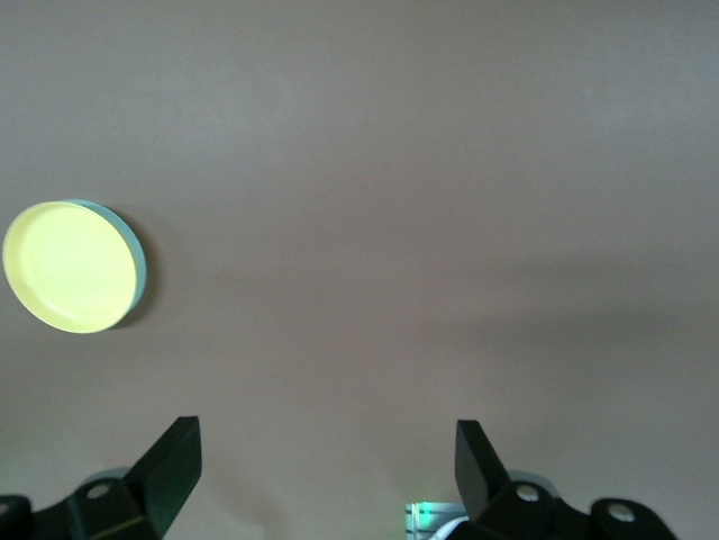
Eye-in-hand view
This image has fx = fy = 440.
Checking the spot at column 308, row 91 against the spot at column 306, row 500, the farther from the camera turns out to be the spot at column 306, row 500.
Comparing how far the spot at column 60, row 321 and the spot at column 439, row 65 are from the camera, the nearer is the spot at column 439, row 65.
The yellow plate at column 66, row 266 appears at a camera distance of 619 millimeters.
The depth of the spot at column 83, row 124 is 584 millimeters.
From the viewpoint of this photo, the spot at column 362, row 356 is 632 millimeters away.
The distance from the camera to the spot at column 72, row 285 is 625 millimeters.
